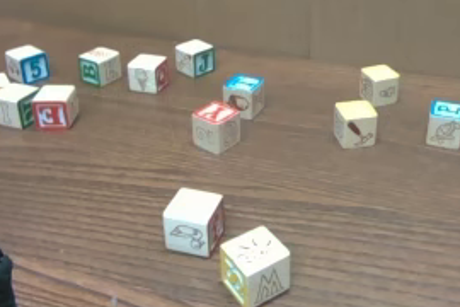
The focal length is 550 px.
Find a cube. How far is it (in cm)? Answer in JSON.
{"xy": [258, 280], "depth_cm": 31.1}
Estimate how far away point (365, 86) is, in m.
0.547
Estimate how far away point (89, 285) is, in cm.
33.2
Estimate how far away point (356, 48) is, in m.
0.637
